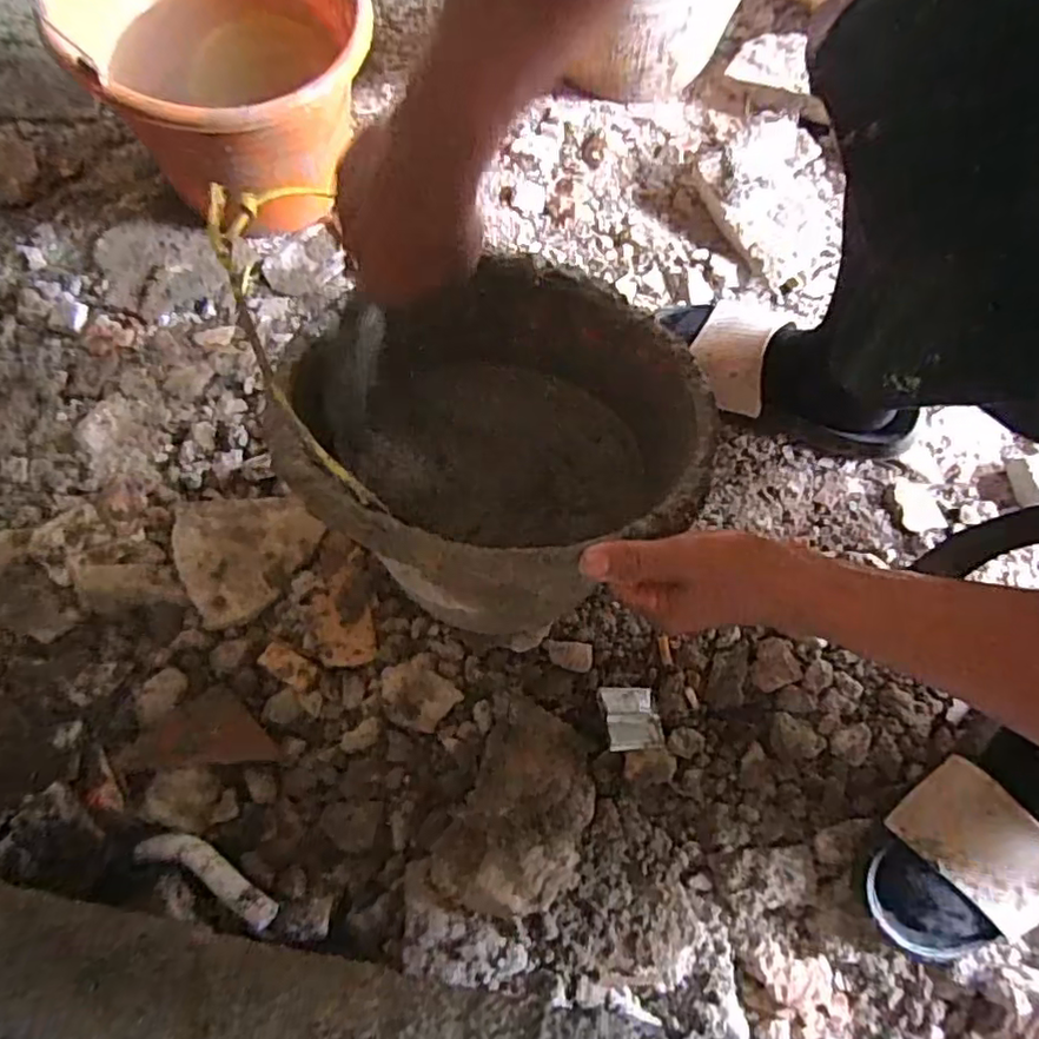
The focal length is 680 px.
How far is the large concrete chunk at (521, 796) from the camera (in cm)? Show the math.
Endpoints: (567, 723), (470, 912)
Actual size ≈ 16.3 cm
Size in pixels = √((567 − 470)² + (912 − 723)²) = 212 px
Depth = focal length × actual size / size in pixels = 680 × 16.3 / 212 = 52.3 cm
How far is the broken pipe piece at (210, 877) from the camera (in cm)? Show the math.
Endpoints: (145, 839), (276, 917)
Actual size ≈ 11.8 cm
Size in pixels = √((276 − 145)² + (917 − 839)²) = 152 px
Depth = focal length × actual size / size in pixels = 680 × 11.8 / 152 = 52.8 cm
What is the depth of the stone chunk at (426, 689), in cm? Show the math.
Endpoints: (386, 667), (439, 724)
Actual size ≈ 6.5 cm
Size in pixels = √((439 − 386)² + (724 − 667)²) = 78 px
Depth = focal length × actual size / size in pixels = 680 × 6.5 / 78 = 56.7 cm
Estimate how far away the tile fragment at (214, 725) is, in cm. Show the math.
Endpoints: (147, 744), (277, 744)
Actual size ≈ 11.0 cm
Size in pixels = 277 − 147 = 130 px
Depth = focal length × actual size / size in pixels = 680 × 11.0 / 130 = 57.5 cm
